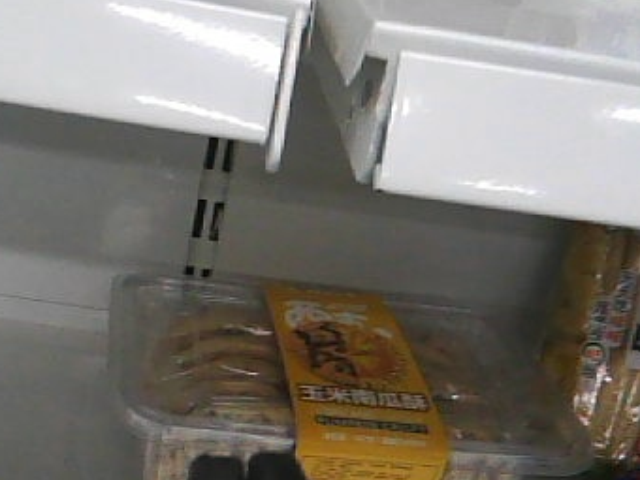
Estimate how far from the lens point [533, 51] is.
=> ~20.3 centimetres
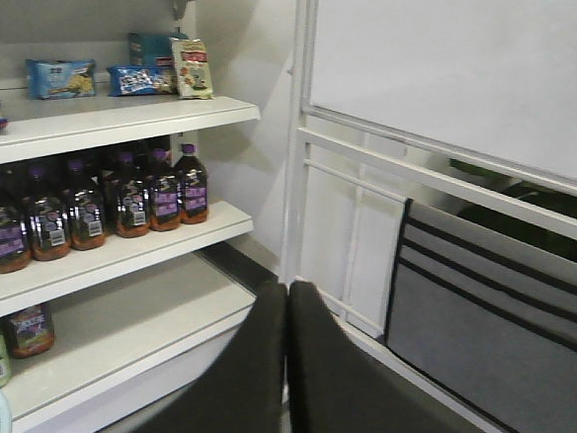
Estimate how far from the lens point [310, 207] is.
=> ~140.8 centimetres
